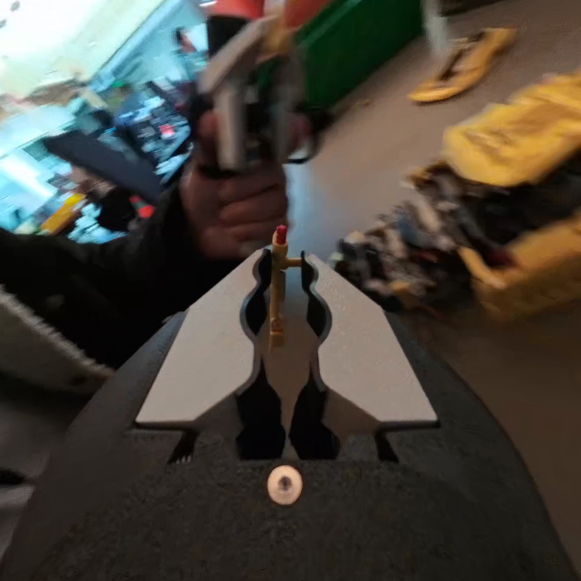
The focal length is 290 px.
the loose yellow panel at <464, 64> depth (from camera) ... 32 cm
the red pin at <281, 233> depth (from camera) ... 13 cm
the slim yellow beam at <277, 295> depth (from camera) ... 15 cm
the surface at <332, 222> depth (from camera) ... 31 cm
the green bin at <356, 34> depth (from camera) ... 45 cm
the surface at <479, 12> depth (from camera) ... 40 cm
